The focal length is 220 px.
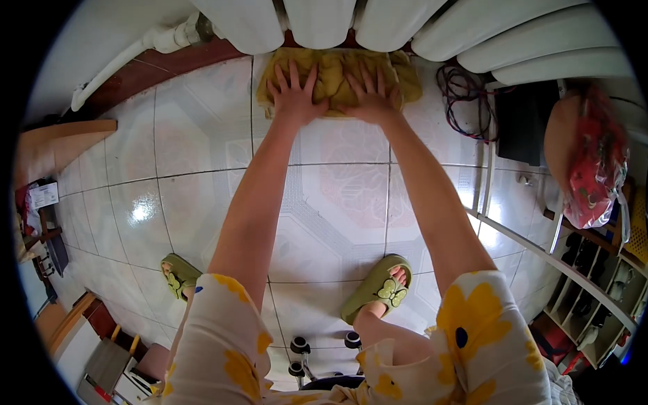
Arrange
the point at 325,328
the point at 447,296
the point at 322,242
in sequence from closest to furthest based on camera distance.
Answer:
the point at 447,296 → the point at 322,242 → the point at 325,328

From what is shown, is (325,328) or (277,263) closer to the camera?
(277,263)

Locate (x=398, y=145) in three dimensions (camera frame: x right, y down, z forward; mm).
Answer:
(109, -84, 295)

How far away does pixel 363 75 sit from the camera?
39.0 centimetres

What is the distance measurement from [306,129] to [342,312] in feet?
1.581

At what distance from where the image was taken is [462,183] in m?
0.482

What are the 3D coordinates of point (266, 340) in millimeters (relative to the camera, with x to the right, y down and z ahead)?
(-62, 143, 185)

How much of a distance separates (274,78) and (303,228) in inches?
13.40

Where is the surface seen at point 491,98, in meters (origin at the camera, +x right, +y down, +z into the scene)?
(0.422, -0.269, 0.375)

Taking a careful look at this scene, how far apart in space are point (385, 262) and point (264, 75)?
1.708 ft

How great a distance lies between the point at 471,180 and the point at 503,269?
1.482 feet

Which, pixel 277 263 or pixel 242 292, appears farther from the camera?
pixel 277 263

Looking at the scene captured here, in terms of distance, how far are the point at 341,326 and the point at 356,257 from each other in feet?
0.889

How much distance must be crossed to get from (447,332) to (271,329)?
1.946 feet

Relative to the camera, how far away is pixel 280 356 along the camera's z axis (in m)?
0.647

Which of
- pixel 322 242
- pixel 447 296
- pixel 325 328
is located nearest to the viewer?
pixel 447 296

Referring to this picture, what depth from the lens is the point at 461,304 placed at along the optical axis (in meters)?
0.150

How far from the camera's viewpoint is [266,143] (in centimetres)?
30.6

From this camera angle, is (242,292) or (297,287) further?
(297,287)

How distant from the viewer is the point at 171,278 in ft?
1.494

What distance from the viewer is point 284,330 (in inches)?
23.40

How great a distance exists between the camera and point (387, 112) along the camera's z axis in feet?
1.054

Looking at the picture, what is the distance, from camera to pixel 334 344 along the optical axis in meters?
0.621
